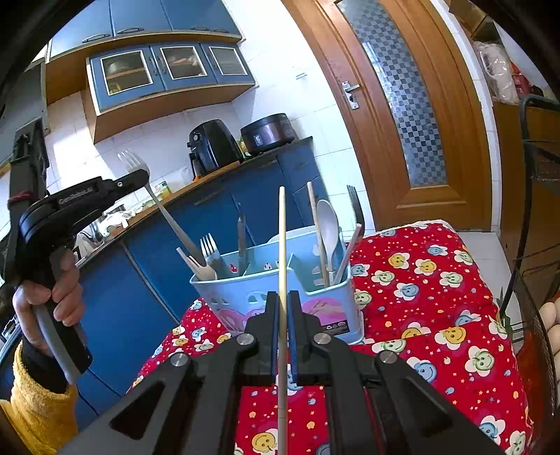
What's the difference between how far pixel (x=291, y=216) is and how far pixel (x=191, y=189) is from the camera? I need it in inches. Round it. Leave out the unit.
18
From pixel (x=136, y=312), how far is pixel (x=377, y=170)? I need it in inches. Round it. Leave out the unit.
55
Find the depth of pixel (x=171, y=276). I need it in inches. Round it. Leave out the unit.
26
